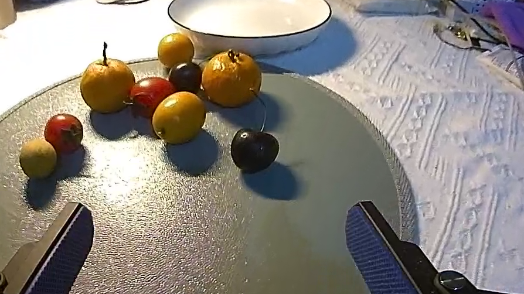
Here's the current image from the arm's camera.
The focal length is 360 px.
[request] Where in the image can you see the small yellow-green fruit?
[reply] (x=38, y=157)
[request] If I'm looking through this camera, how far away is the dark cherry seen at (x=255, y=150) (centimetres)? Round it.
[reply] 21 cm
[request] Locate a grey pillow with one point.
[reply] I'd need a view that shows the grey pillow, and this one doesn't.
